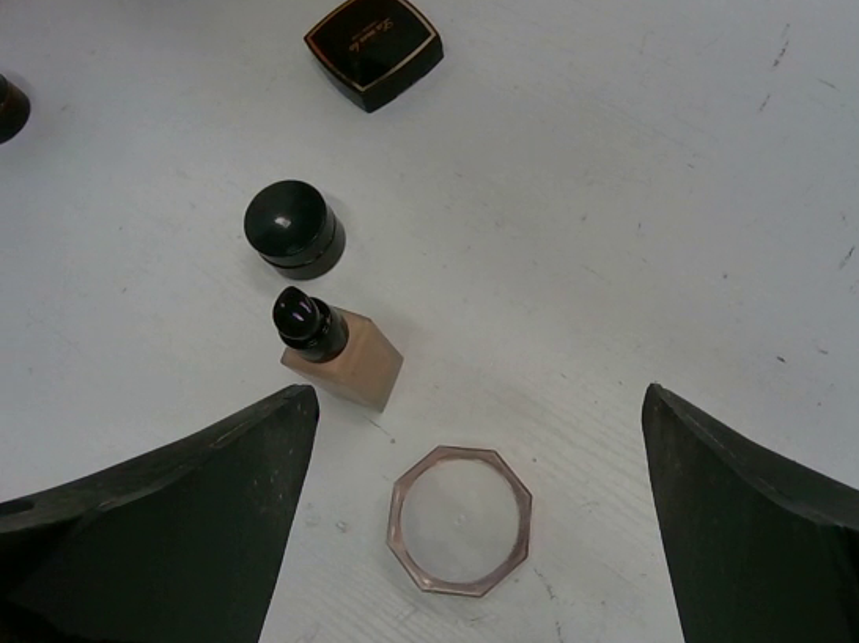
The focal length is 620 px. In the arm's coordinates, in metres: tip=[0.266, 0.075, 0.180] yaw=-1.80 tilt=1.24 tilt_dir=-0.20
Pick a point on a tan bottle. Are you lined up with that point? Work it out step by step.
Tan bottle: pixel (337, 348)
Going straight down, the gripper lands at: (509, 476)
Gap right in the image: about -0.068 m
Gap up in the image: about 0.046 m
Image right, in the arm's axes = (cos(yaw), sin(yaw)) = (cos(-1.80), sin(-1.80)) = (-0.227, -0.974)
Image up, in the arm's axes = (-sin(yaw), cos(yaw)) = (0.974, -0.227)
Move = gap right * image right + gap up * image up = -0.068 * (-0.227, -0.974) + 0.046 * (0.974, -0.227) = (0.060, 0.056) m
New position = tip + move = (0.266, 0.075) + (0.060, 0.056) = (0.326, 0.131) m
Length of the move = sqrt(0.060^2 + 0.056^2) = 0.082 m
Lined up (within 0.02 m)? 0.082 >= 0.02, so no
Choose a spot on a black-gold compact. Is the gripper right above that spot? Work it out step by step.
Black-gold compact: pixel (375, 43)
Going straight down, the gripper lands at: (509, 476)
Gap right in the image: about -0.082 m
Gap up in the image: about 0.255 m
Image right, in the arm's axes = (cos(yaw), sin(yaw)) = (cos(-1.80), sin(-1.80)) = (-0.227, -0.974)
Image up, in the arm's axes = (-sin(yaw), cos(yaw)) = (0.974, -0.227)
Move = gap right * image right + gap up * image up = -0.082 * (-0.227, -0.974) + 0.255 * (0.974, -0.227) = (0.267, 0.022) m
New position = tip + move = (0.266, 0.075) + (0.267, 0.022) = (0.533, 0.097) m
Length of the move = sqrt(0.267^2 + 0.022^2) = 0.268 m
Lined up (within 0.02 m)? 0.268 >= 0.02, so no
